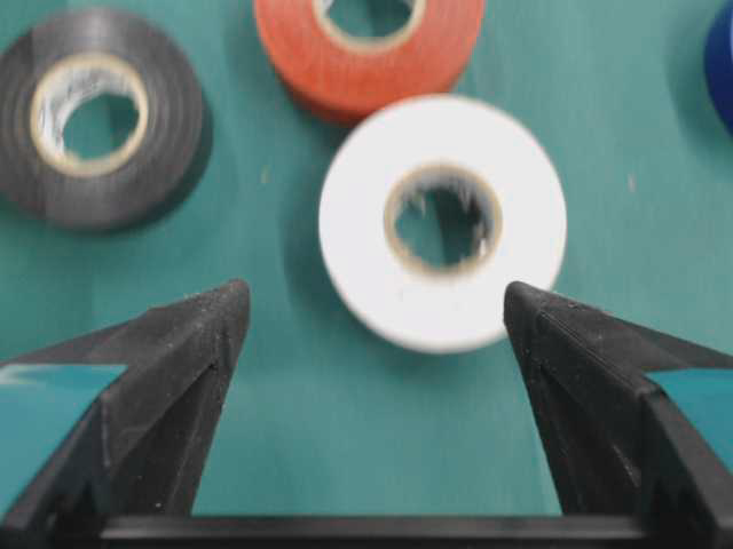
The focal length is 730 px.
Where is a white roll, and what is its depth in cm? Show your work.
Pixel: (431, 142)
Edge pixels: (353, 311), (527, 130)
Span in pixels = √((527 − 353)² + (311 − 130)²) = 251 px
True span ≈ 7.8 cm
Depth = focal length × true span ÷ span in pixels = 730 × 7.8 ÷ 251 = 22.7 cm
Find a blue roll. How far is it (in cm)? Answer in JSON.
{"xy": [716, 82], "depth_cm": 24.5}
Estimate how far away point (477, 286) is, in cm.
21.8
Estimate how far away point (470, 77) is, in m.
0.250
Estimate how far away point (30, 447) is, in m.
0.072
